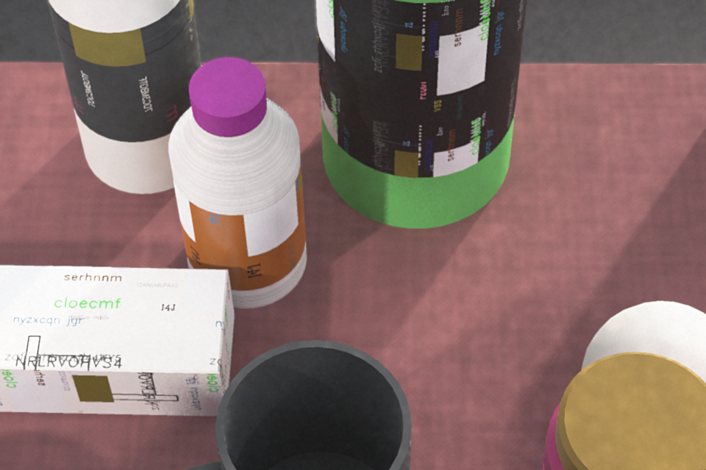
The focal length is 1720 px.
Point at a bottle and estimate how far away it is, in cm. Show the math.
Position in the image: (240, 183)
Opposite edges: (176, 192), (301, 172)
Apparent span = √((301 − 176)² + (192 − 172)²) = 127 px
Physical span ≈ 5.2 cm
Depth = focal length × physical span ÷ apparent span = 1720 × 5.2 ÷ 127 = 70.4 cm
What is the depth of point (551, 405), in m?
0.732
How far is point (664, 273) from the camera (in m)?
0.768
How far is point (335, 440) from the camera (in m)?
0.707
